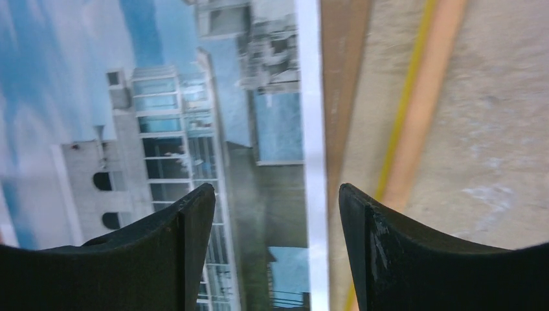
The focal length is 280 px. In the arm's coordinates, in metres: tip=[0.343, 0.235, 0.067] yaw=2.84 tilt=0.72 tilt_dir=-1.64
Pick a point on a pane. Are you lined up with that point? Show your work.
Pane: at (155, 103)
Spot straight below the gripper: (291, 168)
Error right in the picture ≈ -0.100 m
Error up in the picture ≈ 0.045 m
Picture right, in the arm's axes = (cos(yaw), sin(yaw)) = (cos(2.84), sin(2.84)) = (-0.955, 0.297)
Picture up, in the arm's axes = (-sin(yaw), cos(yaw)) = (-0.297, -0.955)
Move = error right × picture right + error up × picture up = -0.100 × (-0.955, 0.297) + 0.045 × (-0.297, -0.955) = (0.082, -0.073) m
Goal = tip + move = (0.343, 0.235) + (0.082, -0.073) = (0.425, 0.162) m
Distance to move = √(0.082² + (-0.073)²) = 0.110 m
Lined up (within 0.02 m)? 0.110 ≥ 0.02, so no
